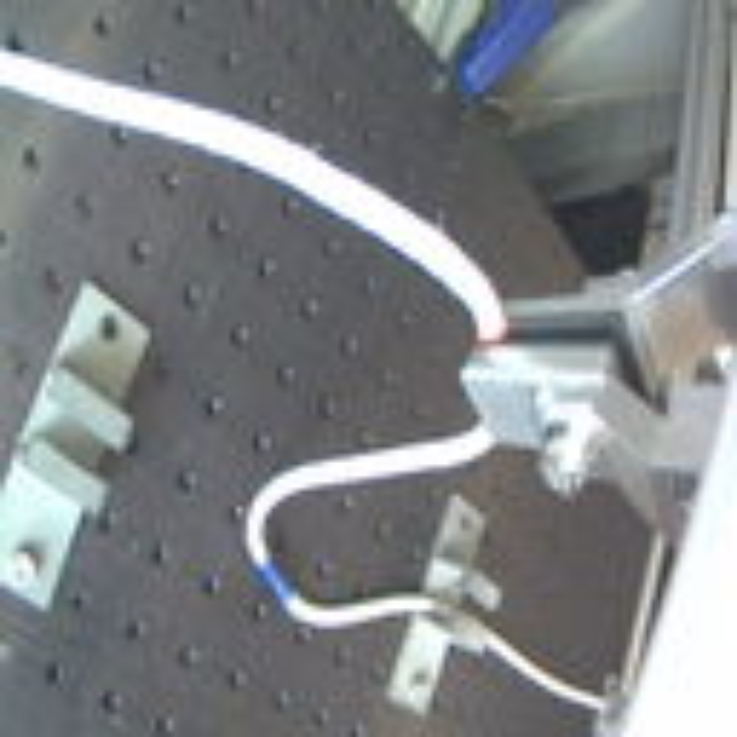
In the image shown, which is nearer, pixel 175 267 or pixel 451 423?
pixel 175 267

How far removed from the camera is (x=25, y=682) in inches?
7.59

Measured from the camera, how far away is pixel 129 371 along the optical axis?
0.707 ft

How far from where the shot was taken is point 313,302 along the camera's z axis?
269 mm

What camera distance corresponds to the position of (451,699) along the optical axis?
1.064ft

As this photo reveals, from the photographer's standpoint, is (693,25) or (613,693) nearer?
(613,693)

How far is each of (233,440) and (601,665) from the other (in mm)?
326

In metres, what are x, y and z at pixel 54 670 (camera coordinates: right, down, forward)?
(-0.118, 0.085, 0.204)

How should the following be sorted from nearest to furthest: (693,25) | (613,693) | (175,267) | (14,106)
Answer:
1. (14,106)
2. (175,267)
3. (613,693)
4. (693,25)

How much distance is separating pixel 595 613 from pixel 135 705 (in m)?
0.33

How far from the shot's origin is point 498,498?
344mm

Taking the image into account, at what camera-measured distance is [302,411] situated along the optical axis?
0.27 metres

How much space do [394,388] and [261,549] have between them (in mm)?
90

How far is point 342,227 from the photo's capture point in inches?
10.92

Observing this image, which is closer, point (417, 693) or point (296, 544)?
point (296, 544)

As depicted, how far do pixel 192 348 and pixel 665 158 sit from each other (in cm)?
75.7

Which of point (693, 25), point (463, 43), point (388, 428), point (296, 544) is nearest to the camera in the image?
point (296, 544)

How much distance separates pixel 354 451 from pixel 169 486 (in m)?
0.09

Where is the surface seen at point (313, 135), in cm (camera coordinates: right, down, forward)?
(-2.3, -8.1, 26.8)

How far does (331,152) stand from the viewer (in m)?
0.27

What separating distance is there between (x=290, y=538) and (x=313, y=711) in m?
0.07

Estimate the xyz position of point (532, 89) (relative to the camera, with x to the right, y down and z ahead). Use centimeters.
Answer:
(33.7, -42.8, 115.3)

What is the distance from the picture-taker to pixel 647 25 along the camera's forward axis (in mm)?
951
